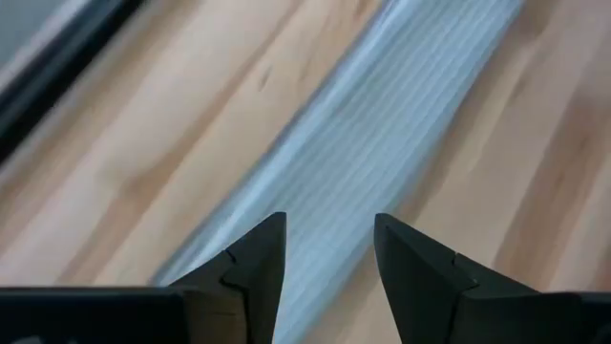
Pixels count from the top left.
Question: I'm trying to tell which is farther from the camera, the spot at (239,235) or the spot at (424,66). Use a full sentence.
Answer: Of the pair the spot at (239,235) and the spot at (424,66), the one farther out is the spot at (424,66).

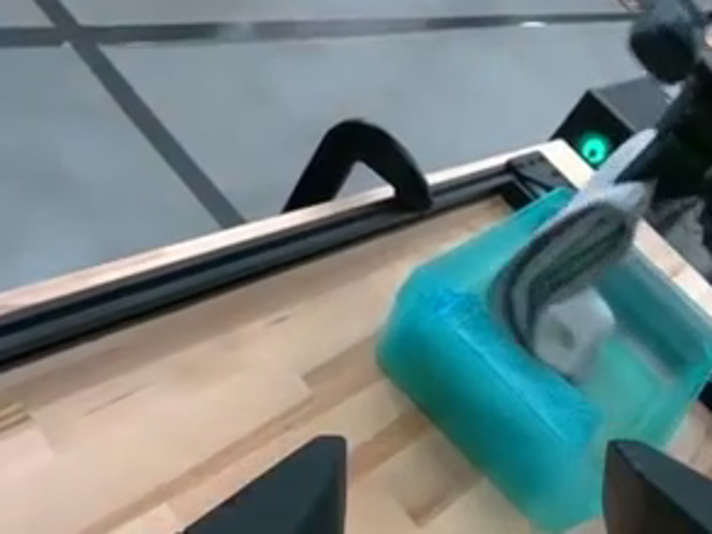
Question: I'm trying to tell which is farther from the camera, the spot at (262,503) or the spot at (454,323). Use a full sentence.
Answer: Of the pair the spot at (262,503) and the spot at (454,323), the one farther out is the spot at (454,323).

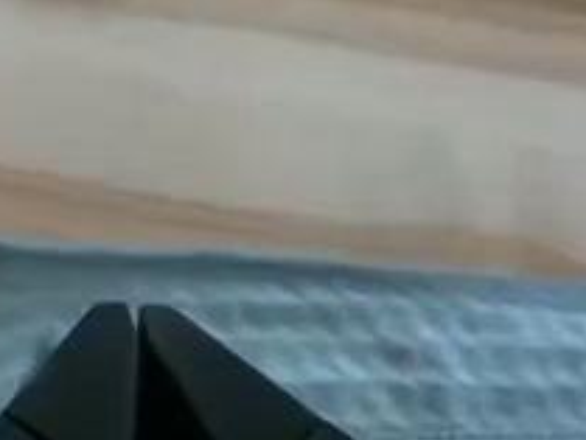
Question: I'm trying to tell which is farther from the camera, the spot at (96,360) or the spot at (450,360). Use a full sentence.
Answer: Of the pair the spot at (96,360) and the spot at (450,360), the one farther out is the spot at (450,360).

